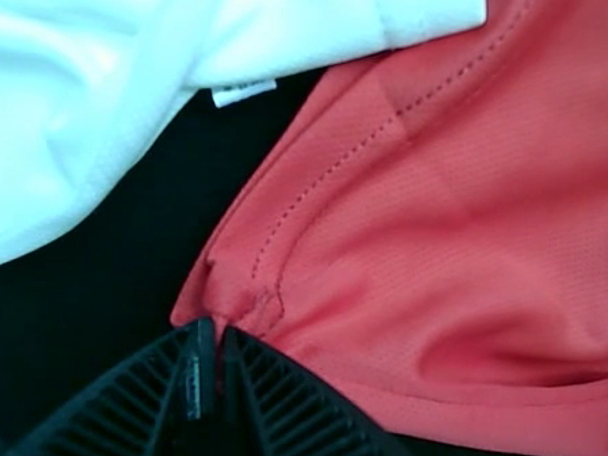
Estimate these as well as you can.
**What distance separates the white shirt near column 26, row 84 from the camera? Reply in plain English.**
The white shirt near column 26, row 84 appears at a camera distance of 11.9 centimeters.

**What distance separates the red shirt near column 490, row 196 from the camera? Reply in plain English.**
The red shirt near column 490, row 196 appears at a camera distance of 14.4 centimeters.

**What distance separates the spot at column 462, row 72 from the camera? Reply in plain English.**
The spot at column 462, row 72 appears at a camera distance of 13.0 centimeters.

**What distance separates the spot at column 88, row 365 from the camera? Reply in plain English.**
The spot at column 88, row 365 appears at a camera distance of 16.5 centimeters.

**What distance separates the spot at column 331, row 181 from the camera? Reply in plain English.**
The spot at column 331, row 181 appears at a camera distance of 13.5 centimeters.

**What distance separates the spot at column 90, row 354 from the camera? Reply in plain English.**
The spot at column 90, row 354 appears at a camera distance of 16.3 centimeters.

